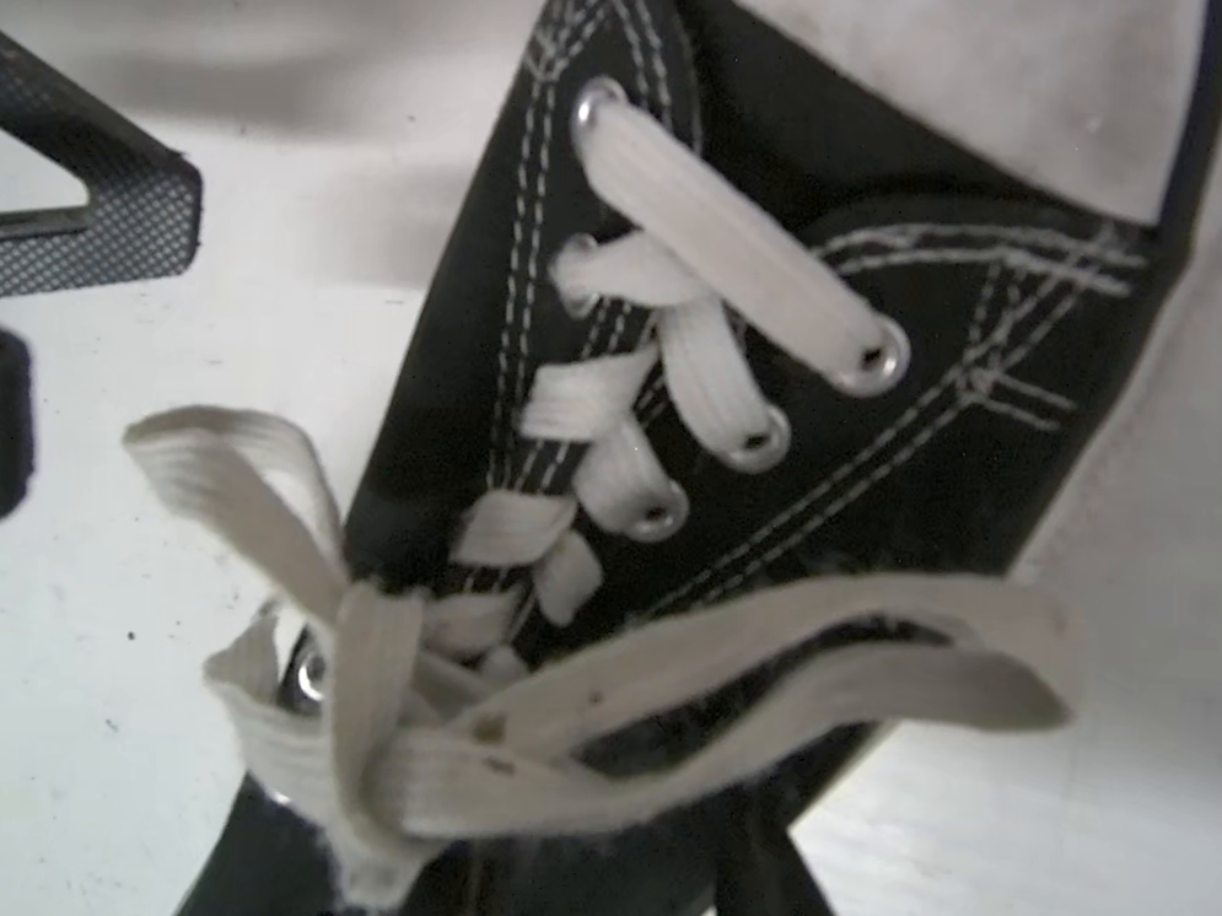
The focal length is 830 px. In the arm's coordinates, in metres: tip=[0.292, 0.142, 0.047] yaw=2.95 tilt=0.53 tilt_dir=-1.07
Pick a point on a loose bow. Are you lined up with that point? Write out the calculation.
Loose bow: at (377, 737)
Where the gripper would land: (690, 686)
Gap right in the image ≈ -0.015 m
Gap up in the image ≈ 0.020 m (measured in the arm's xy plane; from this camera angle, the point appears below the landing spot)
Image right, in the arm's axes = (cos(yaw), sin(yaw)) = (cos(2.95), sin(2.95)) = (-0.982, 0.190)
Image up, in the arm's axes = (-sin(yaw), cos(yaw)) = (-0.190, -0.982)
Move = gap right × image right + gap up × image up = -0.015 × (-0.982, 0.190) + 0.020 × (-0.190, -0.982) = (0.011, -0.022) m
Goal = tip + move = (0.292, 0.142) + (0.011, -0.022) = (0.303, 0.120) m
Length of the move = √(0.011² + (-0.022)²) = 0.025 m
Lined up (within 0.02 m)? 0.025 ≥ 0.02, so no
